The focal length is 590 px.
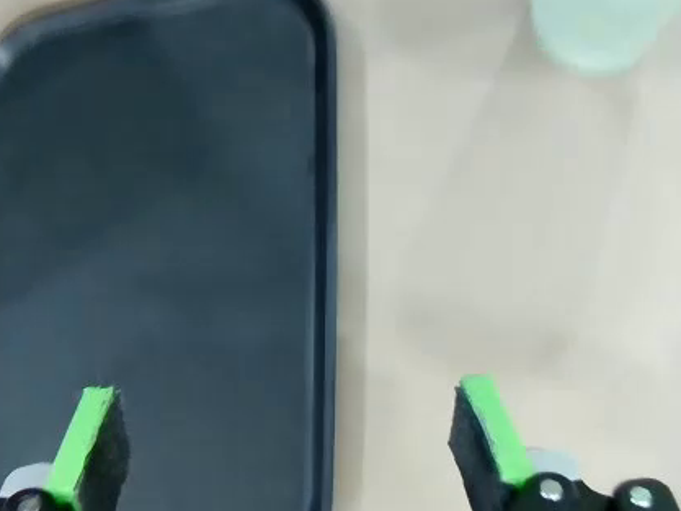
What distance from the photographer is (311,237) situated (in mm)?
301

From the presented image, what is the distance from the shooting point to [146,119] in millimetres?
329

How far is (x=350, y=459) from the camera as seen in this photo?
29.2 cm

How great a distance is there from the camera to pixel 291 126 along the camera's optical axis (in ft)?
1.01

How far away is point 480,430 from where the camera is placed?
0.12 metres

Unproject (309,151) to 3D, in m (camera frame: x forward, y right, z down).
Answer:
(0.304, -0.016, -0.054)

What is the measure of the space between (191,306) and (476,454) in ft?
0.73

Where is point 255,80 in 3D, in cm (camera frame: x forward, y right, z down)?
(31.3, -4.6, -9.6)

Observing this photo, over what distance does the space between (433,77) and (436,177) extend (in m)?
0.05

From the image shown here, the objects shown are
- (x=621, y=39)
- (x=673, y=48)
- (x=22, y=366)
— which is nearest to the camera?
(x=621, y=39)

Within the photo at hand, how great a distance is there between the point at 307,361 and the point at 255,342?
0.098 ft

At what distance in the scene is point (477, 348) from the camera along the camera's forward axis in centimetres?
28.2

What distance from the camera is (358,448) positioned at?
291 millimetres

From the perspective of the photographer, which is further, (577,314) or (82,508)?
(577,314)

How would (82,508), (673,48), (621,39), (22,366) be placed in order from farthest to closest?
(22,366), (673,48), (621,39), (82,508)

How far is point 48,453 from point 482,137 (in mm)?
319

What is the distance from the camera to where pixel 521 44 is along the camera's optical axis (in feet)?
0.93

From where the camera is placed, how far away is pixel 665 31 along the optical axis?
266 millimetres

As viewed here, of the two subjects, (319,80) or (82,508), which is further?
(319,80)

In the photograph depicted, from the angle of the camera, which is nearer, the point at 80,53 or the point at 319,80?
the point at 319,80

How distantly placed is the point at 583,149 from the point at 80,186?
0.29 meters

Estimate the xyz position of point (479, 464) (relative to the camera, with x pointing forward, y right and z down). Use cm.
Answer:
(11.8, 3.0, 4.4)

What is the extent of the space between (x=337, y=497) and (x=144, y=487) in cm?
11.4
